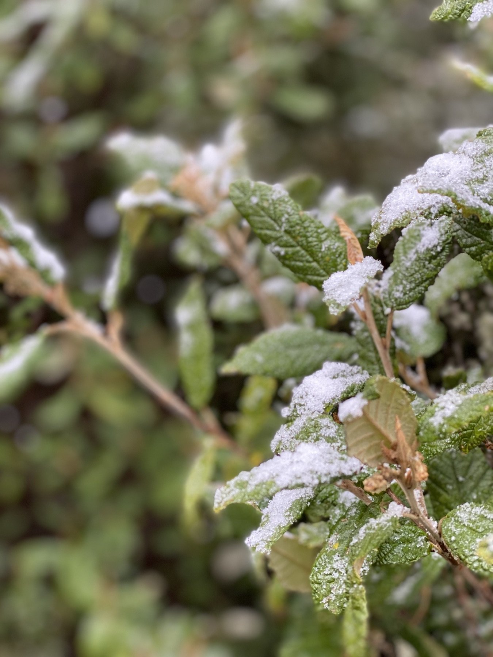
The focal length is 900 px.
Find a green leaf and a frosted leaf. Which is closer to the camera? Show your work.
Green leaf: pixel (290, 351), depth ≈ 31.5 cm
Frosted leaf: pixel (289, 473), depth ≈ 24.0 cm
Depths: 24.0 < 31.5
Closer: frosted leaf
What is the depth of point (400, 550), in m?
0.25
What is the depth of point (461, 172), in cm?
24.7
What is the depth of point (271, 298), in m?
0.40
